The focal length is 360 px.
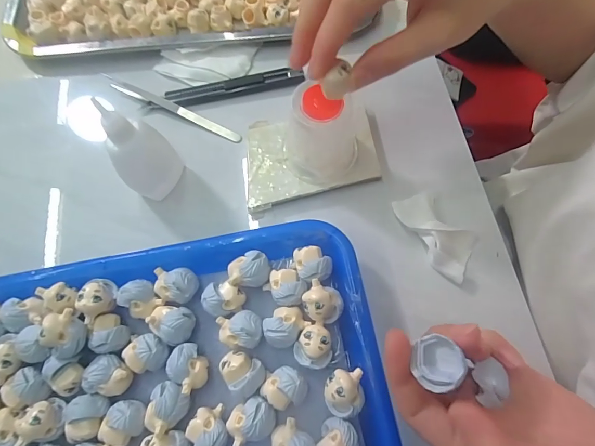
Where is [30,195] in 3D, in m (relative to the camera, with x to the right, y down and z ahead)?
(-0.219, -0.022, 0.294)

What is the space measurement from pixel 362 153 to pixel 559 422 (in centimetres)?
20.4

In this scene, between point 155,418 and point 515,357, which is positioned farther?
point 155,418

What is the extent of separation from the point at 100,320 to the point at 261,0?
0.307 metres

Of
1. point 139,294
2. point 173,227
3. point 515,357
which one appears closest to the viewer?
point 515,357

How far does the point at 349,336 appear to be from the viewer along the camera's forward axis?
227mm

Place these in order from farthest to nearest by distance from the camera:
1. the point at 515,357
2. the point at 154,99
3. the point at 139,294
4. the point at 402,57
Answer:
the point at 154,99
the point at 139,294
the point at 402,57
the point at 515,357

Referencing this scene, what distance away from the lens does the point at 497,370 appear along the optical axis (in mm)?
174

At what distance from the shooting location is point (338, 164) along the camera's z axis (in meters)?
0.278

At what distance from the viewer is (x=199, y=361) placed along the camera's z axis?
0.734ft

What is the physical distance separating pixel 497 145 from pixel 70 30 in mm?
630

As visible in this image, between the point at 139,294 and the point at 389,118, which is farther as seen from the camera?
the point at 389,118

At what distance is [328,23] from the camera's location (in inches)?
7.29

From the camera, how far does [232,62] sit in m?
0.325

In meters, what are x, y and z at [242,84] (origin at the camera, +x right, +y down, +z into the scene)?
(-0.048, -0.122, 0.316)

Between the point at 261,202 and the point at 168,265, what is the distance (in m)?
0.081

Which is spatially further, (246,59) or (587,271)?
(246,59)

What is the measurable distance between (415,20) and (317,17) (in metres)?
0.054

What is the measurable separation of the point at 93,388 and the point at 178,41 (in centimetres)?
28.5

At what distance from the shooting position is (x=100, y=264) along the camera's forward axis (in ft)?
0.794

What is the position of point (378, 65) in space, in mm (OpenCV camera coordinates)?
(46, -90, 204)

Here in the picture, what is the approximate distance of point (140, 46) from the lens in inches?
12.76

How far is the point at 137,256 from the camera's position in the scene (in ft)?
0.797
